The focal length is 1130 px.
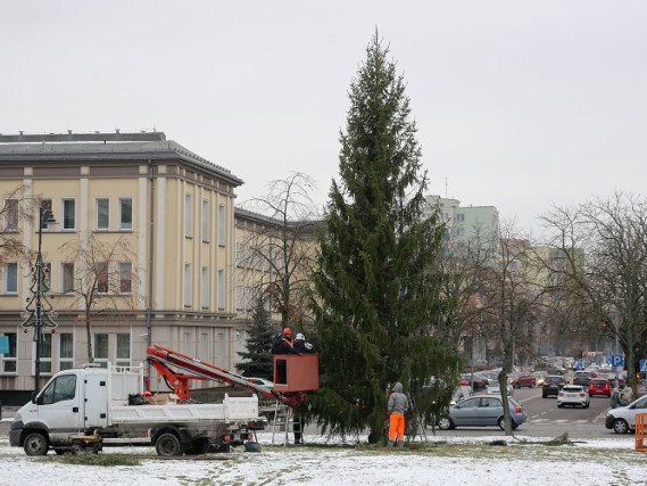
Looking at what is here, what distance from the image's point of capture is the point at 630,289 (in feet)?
206

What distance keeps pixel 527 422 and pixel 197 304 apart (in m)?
20.8

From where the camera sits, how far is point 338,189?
3290 centimetres

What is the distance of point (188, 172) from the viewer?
207 ft

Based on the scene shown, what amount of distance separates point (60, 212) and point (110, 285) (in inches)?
287

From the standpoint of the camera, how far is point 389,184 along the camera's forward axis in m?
32.9

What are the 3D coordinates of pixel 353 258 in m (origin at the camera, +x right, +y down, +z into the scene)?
(0.85, 0.46, 32.72)

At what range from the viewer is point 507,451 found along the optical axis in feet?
92.7

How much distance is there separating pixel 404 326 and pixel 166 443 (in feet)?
27.3

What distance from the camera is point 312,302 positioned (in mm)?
32564

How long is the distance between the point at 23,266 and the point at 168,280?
7.92 meters

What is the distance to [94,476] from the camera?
2099 centimetres

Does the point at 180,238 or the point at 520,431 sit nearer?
the point at 520,431

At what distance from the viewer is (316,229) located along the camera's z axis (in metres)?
33.6

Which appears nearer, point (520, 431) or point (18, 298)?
point (520, 431)

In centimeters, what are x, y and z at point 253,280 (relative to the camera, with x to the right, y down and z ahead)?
(-480, 256, 7727)

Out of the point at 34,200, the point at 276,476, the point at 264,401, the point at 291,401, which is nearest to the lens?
the point at 276,476

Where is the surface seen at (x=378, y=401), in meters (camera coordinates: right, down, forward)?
(1.50, 4.34, 31.13)

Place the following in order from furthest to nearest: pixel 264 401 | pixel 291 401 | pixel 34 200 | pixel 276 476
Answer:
pixel 34 200
pixel 264 401
pixel 291 401
pixel 276 476

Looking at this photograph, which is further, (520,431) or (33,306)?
(33,306)

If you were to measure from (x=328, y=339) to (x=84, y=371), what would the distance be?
7274 mm

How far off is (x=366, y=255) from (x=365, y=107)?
4.64 m

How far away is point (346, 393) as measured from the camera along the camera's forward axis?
31669mm
